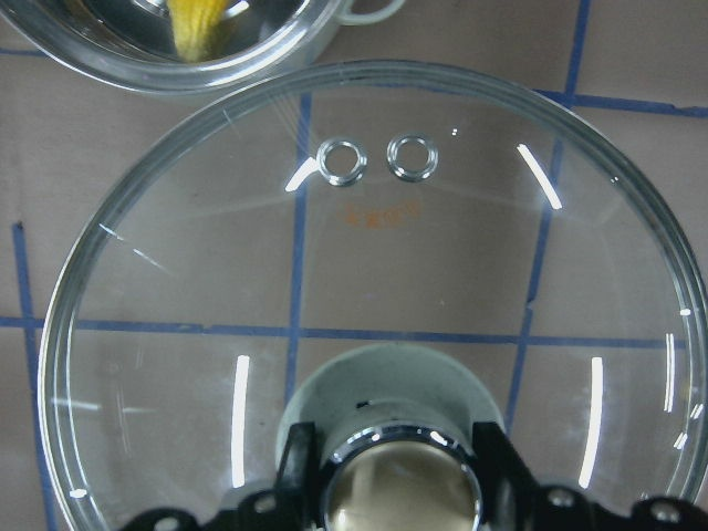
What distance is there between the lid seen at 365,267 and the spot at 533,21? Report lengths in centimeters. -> 26.2
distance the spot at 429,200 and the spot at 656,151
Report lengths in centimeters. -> 22.5
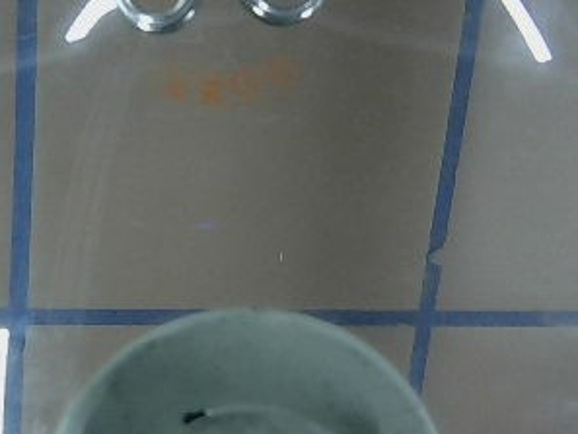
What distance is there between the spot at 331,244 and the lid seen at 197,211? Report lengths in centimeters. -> 8.2
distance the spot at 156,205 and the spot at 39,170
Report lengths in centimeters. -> 6.6
